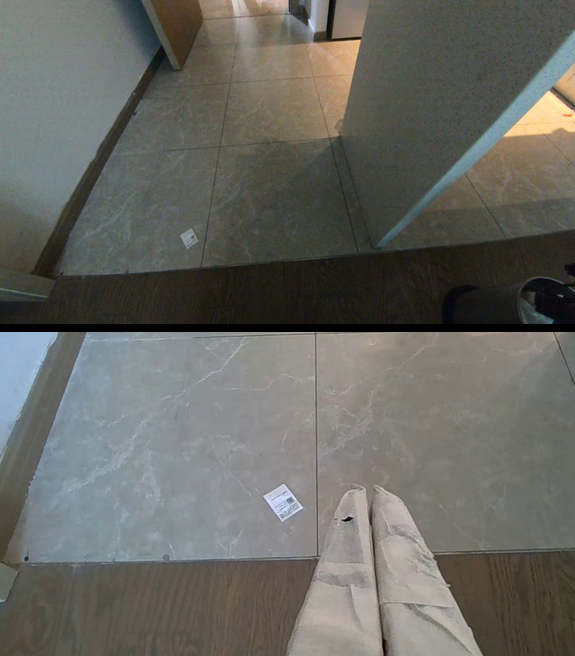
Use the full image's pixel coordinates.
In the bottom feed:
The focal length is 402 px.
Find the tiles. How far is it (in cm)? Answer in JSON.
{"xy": [194, 446], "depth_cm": 86.6}
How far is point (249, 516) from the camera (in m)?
0.79
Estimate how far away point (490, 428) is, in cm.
88.1
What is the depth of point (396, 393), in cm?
93.1
